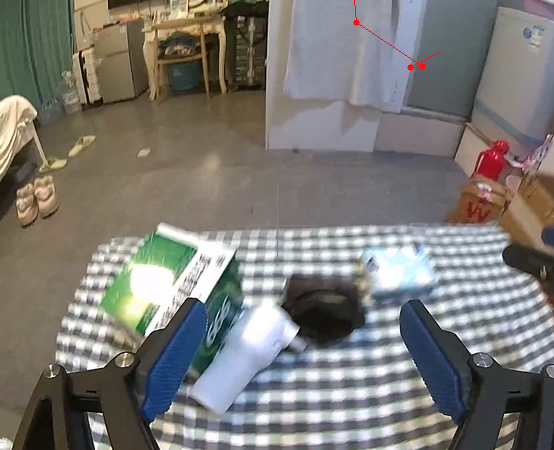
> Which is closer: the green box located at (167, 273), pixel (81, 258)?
Should be the green box located at (167, 273).
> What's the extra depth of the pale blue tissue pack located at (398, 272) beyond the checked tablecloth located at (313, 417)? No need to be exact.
The pale blue tissue pack located at (398, 272) sits 8 cm further back.
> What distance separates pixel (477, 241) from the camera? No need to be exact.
Approximately 31 cm.
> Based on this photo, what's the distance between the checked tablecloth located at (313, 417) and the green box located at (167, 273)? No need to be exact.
roughly 16 cm
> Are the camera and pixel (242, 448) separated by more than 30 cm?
no
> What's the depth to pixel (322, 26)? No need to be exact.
The camera is 101 cm from pixel (322, 26).
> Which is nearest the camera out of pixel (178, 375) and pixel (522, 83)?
The closer one is pixel (178, 375).
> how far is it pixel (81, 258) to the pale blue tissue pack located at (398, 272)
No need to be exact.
Looks like 113 cm.
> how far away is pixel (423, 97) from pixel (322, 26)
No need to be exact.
Approximately 70 cm.
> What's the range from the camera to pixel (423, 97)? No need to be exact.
Maybe 131 cm.
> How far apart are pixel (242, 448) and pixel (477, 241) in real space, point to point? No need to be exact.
Roughly 36 cm in a straight line.
